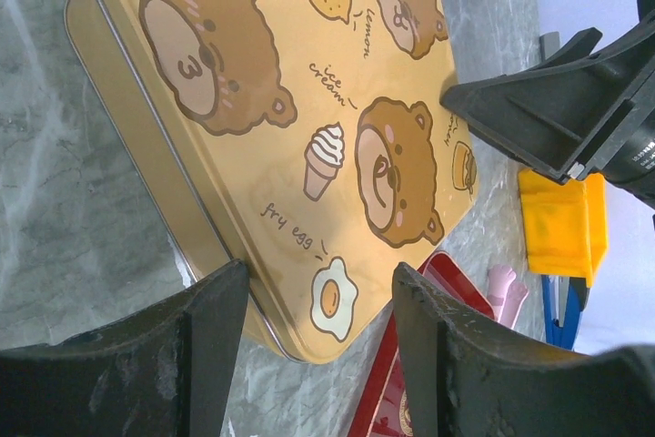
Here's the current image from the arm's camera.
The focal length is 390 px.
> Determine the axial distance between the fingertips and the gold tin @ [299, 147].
4.5cm
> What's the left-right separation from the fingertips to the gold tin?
0.9cm to the left
